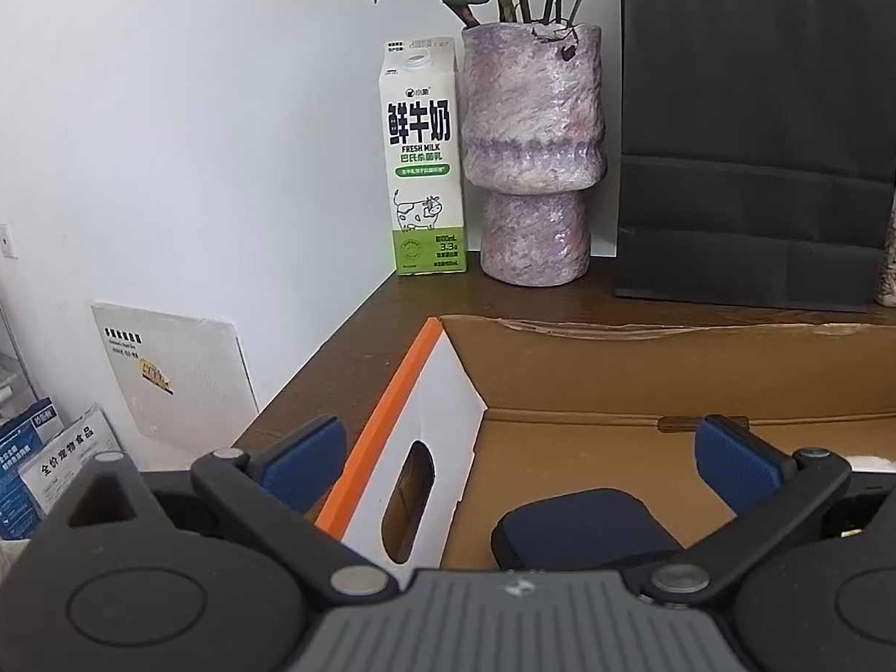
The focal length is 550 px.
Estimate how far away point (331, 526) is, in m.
0.169
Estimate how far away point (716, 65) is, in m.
0.416
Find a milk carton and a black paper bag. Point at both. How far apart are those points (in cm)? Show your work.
Milk carton: at (417, 82), depth ≈ 48.4 cm
Black paper bag: at (765, 56), depth ≈ 40.3 cm
Difference across the image ≈ 30.3 cm
Depth difference = 48.4 - 40.3 = 8.1 cm
Straight-line distance = √(difference across the image² + depth difference²) = √(30.3² + 8.1²) = 31.4 cm
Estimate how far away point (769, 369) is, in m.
0.306
